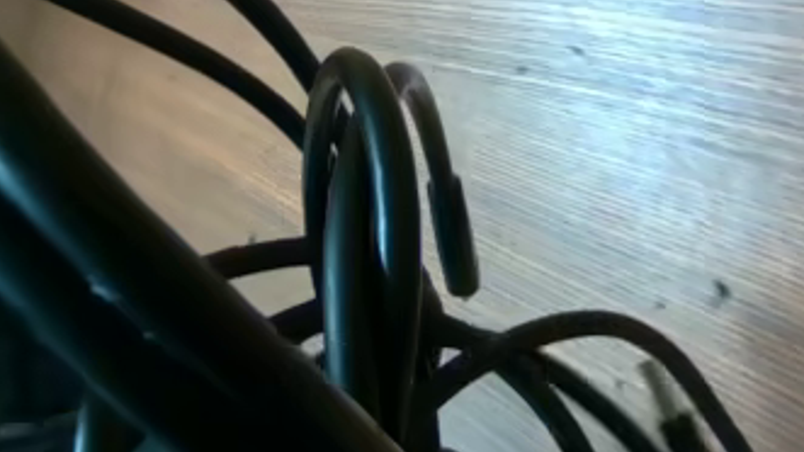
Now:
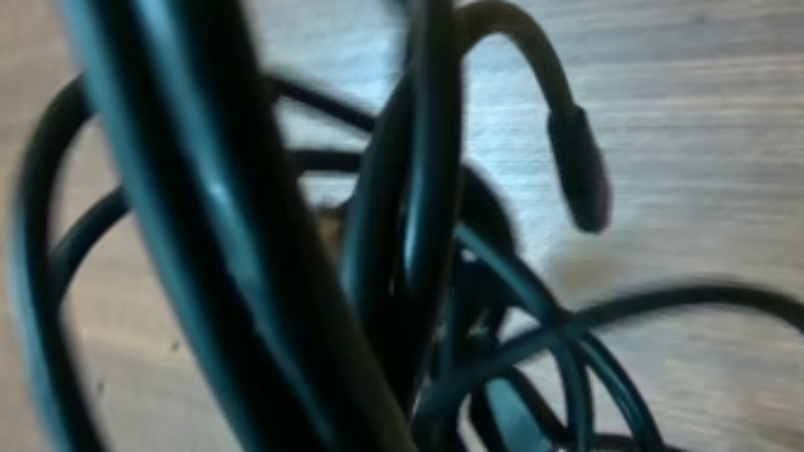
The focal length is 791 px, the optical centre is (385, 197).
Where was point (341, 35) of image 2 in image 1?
out of view
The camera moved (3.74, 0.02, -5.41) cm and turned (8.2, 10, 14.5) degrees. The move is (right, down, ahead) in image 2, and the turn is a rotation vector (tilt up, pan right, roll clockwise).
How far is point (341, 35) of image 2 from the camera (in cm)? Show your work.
In image 1: out of view, so can't triangulate
Estimated depth ≈ 37.0 cm
